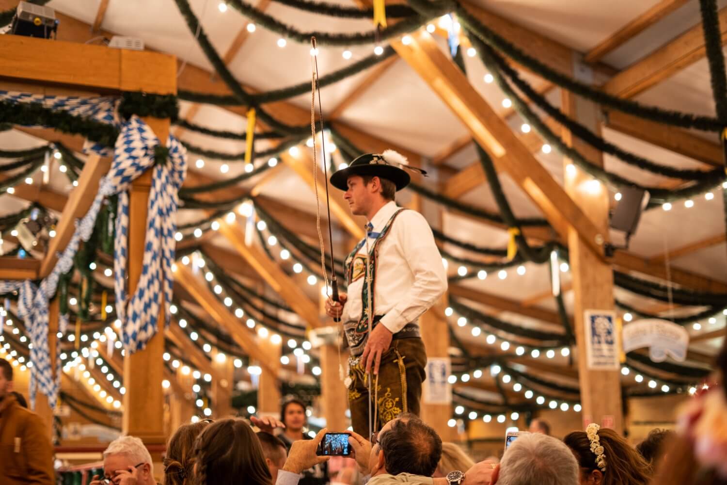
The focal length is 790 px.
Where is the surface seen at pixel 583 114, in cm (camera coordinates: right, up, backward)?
(192, 111, -690)

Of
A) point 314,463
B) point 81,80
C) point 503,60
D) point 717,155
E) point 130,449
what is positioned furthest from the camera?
point 717,155

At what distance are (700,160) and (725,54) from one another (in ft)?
4.79

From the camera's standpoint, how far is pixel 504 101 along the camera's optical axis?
7758mm

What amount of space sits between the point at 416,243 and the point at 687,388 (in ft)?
35.4

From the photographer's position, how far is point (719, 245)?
926 centimetres

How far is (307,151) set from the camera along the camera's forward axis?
9.43m

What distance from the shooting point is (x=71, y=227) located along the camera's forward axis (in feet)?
25.0

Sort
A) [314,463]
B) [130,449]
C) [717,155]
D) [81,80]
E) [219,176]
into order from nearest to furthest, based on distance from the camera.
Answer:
1. [314,463]
2. [130,449]
3. [81,80]
4. [717,155]
5. [219,176]

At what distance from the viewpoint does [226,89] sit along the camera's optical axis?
29.8 ft

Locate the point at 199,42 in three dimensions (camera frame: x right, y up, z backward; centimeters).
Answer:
(-142, 173, -683)

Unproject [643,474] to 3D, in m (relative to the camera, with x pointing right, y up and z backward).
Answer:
(0.74, -0.61, -2.08)

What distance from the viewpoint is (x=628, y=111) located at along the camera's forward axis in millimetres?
5898

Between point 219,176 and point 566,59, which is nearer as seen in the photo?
point 566,59

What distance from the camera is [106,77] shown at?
4512 mm

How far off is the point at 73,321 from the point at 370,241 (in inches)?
618

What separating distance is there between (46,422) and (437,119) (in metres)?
5.86

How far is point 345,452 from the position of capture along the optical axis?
206 cm

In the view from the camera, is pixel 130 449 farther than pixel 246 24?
No

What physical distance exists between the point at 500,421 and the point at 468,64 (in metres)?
11.0

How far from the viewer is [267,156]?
876cm

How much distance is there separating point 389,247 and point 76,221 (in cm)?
554
